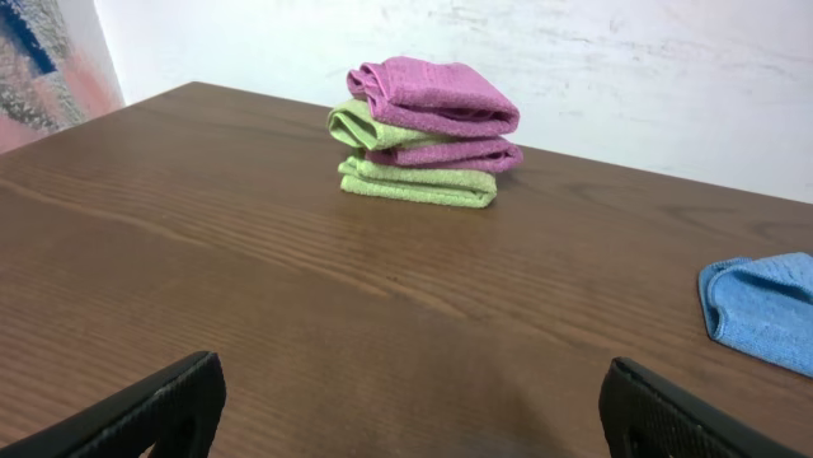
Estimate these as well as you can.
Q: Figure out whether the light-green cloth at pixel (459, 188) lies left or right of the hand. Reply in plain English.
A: Pretty sure it's right.
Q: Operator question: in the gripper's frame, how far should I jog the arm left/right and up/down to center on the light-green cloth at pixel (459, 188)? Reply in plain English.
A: To center the light-green cloth at pixel (459, 188) on the tool axis, the gripper moves 0.050 m right and 0.078 m down.
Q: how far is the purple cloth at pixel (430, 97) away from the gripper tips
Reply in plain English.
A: Around 0.313 m to the purple cloth at pixel (430, 97).
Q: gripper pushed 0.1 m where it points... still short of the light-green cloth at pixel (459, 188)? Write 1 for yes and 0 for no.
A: 1
